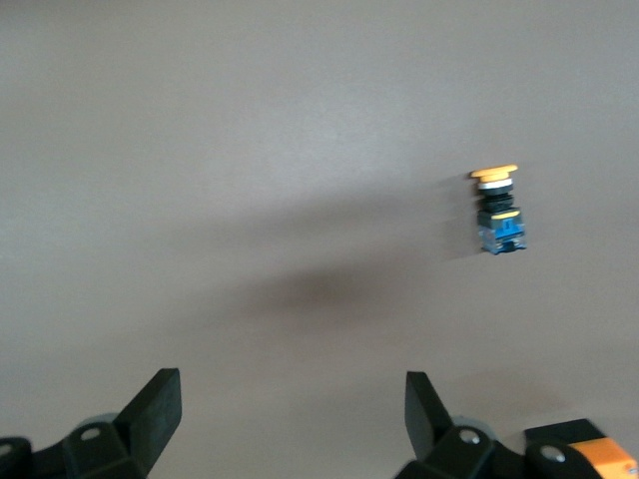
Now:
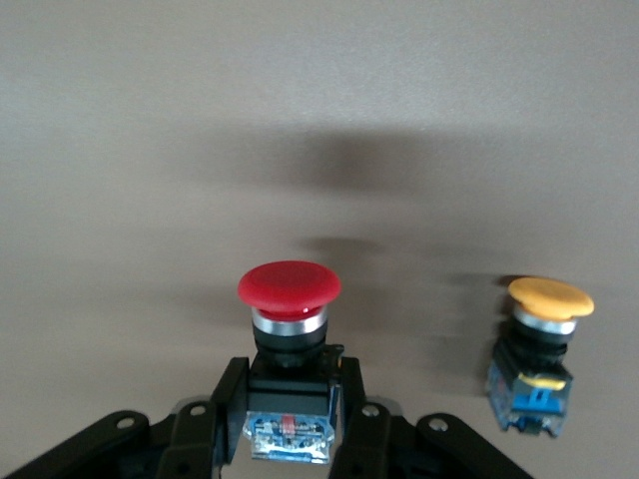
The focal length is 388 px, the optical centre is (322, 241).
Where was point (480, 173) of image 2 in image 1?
[434, 118]
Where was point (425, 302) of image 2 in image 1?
[429, 203]
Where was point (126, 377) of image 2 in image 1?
[254, 317]
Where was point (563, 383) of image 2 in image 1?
[517, 212]
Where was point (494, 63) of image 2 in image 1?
[422, 60]
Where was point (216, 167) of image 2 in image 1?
[286, 158]
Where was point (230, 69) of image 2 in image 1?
[282, 101]
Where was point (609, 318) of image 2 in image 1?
[534, 179]
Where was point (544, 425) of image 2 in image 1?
[517, 245]
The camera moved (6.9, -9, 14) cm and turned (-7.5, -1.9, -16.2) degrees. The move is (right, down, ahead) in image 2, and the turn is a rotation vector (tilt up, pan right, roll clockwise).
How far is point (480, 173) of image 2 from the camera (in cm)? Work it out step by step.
Same point in image 1: (434, 118)
Lens distortion: small
Corrected for the turn = (434, 118) rotated by (7.5, 1.9, 16.2) degrees = (493, 99)
Shift in y = 99 − 173 = -74 px
Pixels from centre = 99 − 241 = -142 px
Depth = (focal length × move down − pixels from centre × move ahead) ÷ shift = (388 × (-9) − (-142) × 14) ÷ (-74) = (-3492 − (-1988)) ÷ (-74) = -1504 ÷ (-74) = 20.3 cm
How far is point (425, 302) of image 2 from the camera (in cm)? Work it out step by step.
Same point in image 1: (429, 203)
Lens distortion: small
Corrected for the turn = (429, 203) rotated by (7.5, 1.9, 16.2) degrees = (459, 185)
Shift in y = 185 − 302 = -117 px
Pixels from centre = 185 − 241 = -56 px
Depth = (focal length × move down − pixels from centre × move ahead) ÷ shift = (388 × (-9) − (-56) × 14) ÷ (-117) = (-3492 − (-784)) ÷ (-117) = -2708 ÷ (-117) = 23.1 cm
